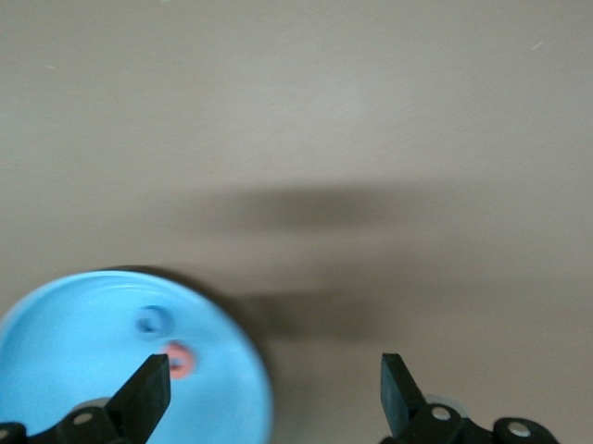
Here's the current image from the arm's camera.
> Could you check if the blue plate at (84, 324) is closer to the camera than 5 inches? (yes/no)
No.
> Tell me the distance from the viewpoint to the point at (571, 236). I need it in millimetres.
241 millimetres.
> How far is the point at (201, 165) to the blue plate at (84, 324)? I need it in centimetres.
14.4 centimetres.
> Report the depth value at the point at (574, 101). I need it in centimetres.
22.5 centimetres.
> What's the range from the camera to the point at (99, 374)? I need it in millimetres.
265 millimetres.
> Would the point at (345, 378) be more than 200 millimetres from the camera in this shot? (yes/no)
Yes.
